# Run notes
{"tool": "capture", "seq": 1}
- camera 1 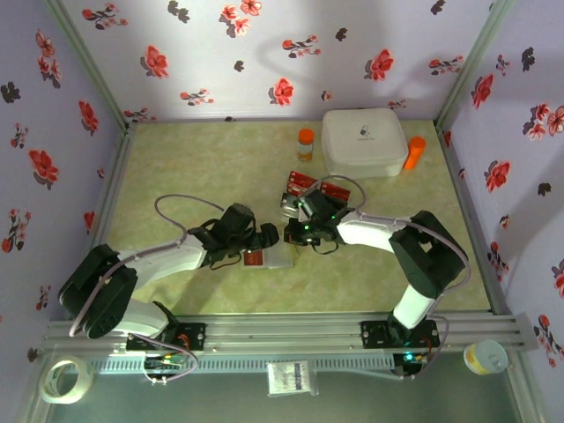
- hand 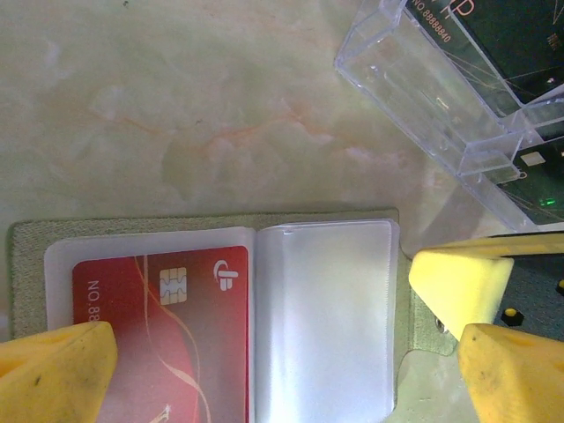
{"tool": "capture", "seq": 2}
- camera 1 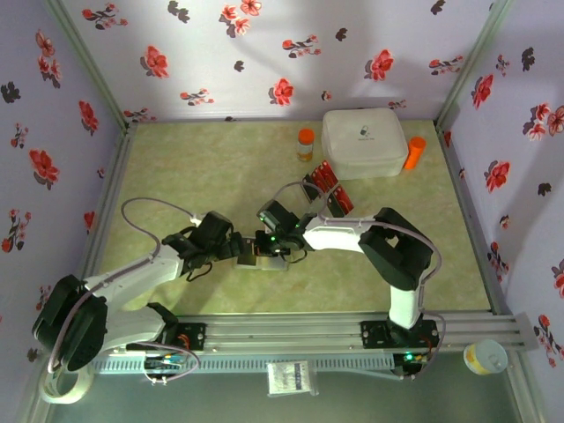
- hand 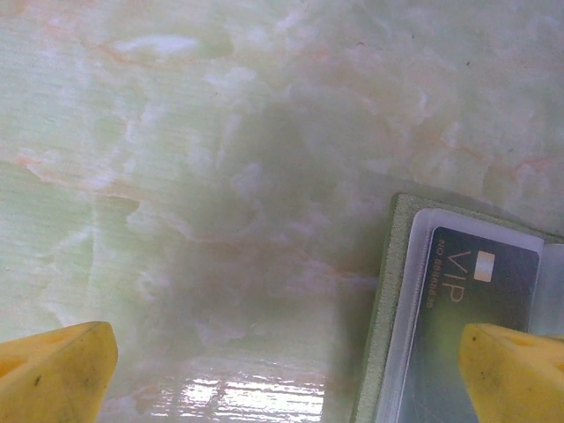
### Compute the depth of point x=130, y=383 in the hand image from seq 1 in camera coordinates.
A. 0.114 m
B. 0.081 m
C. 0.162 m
A

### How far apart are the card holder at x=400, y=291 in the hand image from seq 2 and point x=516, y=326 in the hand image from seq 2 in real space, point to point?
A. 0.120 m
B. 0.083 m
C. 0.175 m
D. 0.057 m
D

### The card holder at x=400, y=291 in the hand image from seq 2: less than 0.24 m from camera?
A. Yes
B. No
A

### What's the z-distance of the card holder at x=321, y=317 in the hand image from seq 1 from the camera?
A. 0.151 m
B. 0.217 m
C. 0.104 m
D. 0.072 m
A

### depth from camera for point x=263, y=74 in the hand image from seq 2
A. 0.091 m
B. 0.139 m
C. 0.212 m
B

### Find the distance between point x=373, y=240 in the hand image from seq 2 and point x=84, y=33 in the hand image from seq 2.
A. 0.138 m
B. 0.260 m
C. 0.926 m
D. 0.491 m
A

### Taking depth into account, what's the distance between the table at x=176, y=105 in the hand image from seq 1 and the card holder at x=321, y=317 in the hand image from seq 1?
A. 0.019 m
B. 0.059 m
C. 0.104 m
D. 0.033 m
C

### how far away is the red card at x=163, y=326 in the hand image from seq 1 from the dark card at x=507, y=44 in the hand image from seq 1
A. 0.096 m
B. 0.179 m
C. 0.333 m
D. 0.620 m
B

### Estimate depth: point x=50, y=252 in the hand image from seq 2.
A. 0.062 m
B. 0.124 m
B

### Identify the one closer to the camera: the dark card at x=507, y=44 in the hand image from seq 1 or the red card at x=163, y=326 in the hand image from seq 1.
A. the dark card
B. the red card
B

